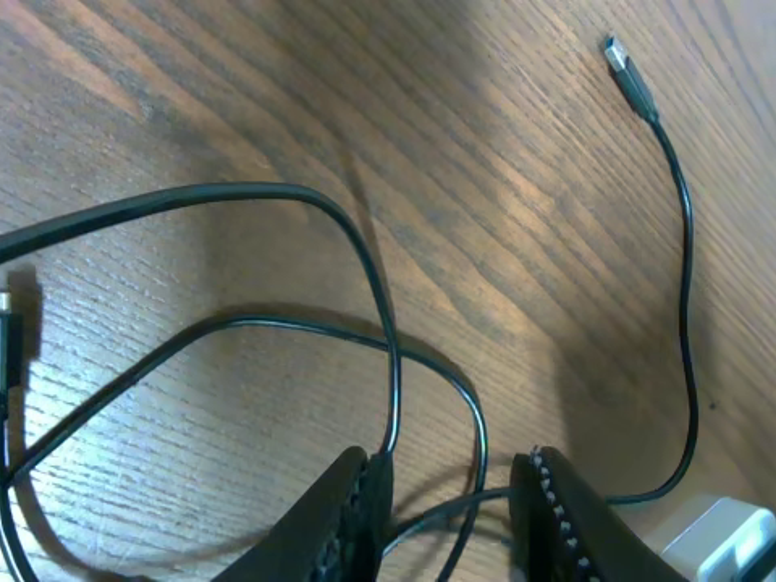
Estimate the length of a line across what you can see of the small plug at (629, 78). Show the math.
Physical size ~ 4.6 cm
Endpoints: (607, 39), (653, 121)
Apparent size = sqrt((653 - 607)**2 + (121 - 39)**2) = 94 px
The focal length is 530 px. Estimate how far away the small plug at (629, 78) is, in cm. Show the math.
Depth = focal length * physical size / apparent size = 530 * 4.6 / 94 = 25.9 cm
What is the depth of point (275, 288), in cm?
18.5
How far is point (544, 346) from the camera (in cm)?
24.6
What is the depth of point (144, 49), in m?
0.160
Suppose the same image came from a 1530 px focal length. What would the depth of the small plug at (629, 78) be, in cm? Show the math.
Depth = focal length * physical size / apparent size = 1530 * 4.6 / 94 = 74.9 cm
